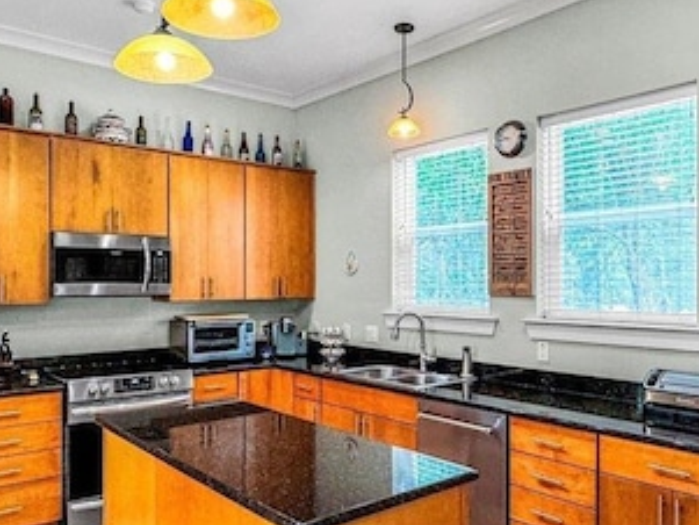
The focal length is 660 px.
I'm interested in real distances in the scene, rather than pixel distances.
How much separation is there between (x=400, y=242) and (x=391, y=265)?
181 mm

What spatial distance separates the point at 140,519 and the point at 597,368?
2.30m

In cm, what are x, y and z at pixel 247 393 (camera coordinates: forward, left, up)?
(470, 72, -94)

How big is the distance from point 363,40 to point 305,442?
295 cm

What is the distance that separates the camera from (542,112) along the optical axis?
368 cm

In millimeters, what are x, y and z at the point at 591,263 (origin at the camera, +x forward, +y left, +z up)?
(3466, -1300, -10)

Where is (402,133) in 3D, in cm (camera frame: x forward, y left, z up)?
(388, -32, 75)

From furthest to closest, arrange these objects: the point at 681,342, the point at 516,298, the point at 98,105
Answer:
the point at 98,105 → the point at 516,298 → the point at 681,342

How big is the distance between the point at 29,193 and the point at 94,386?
1.24 meters

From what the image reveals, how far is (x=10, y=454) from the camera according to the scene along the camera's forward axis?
12.2 feet

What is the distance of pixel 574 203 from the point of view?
11.6 feet

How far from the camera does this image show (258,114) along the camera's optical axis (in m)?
5.49

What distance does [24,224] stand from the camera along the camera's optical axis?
13.4 feet

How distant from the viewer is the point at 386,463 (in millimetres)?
2022

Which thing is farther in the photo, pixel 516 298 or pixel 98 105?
pixel 98 105

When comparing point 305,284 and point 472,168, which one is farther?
point 305,284

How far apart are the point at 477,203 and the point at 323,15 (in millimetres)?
1468

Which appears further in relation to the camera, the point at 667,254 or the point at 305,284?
the point at 305,284

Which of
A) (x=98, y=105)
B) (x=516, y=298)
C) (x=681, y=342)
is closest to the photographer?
(x=681, y=342)

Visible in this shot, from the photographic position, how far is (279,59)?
472 centimetres

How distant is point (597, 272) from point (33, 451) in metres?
3.30

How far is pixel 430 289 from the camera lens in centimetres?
447

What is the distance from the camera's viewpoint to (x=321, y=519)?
1.54 meters
